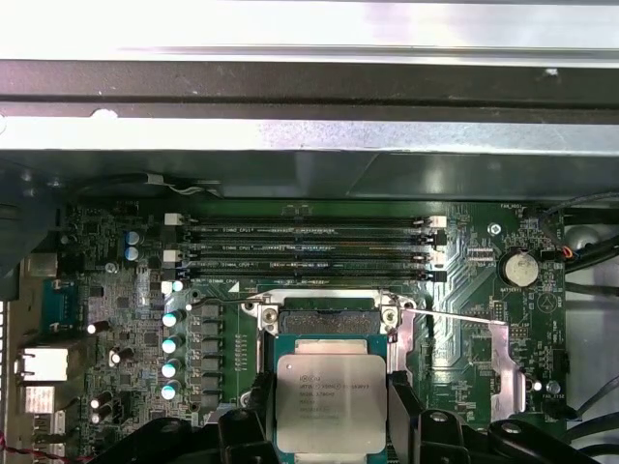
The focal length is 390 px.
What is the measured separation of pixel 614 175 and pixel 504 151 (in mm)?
112

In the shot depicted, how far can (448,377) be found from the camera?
227 millimetres

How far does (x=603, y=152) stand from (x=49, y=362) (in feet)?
0.794

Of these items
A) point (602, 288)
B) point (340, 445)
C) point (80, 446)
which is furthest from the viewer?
point (602, 288)

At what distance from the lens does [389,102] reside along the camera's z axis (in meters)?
0.079

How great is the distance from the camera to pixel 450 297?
229mm

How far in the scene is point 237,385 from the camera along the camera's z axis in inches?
8.86

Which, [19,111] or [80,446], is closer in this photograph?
[19,111]

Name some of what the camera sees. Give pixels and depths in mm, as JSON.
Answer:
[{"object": "open socket", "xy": [329, 320], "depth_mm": 224}, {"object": "cpu", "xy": [329, 400], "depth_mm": 147}, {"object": "coin battery", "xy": [519, 268], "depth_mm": 224}]

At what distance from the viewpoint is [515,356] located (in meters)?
0.228

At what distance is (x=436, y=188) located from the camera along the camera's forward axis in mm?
194

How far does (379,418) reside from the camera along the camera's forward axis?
14.7cm

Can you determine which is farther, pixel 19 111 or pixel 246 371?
pixel 246 371

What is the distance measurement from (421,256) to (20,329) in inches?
8.68

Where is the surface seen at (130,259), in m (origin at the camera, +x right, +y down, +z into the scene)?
(-0.102, 0.013, 0.219)

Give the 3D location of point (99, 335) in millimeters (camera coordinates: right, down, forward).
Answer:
(-124, 59, 225)

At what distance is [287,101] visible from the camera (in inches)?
3.14

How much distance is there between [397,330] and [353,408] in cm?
8.2
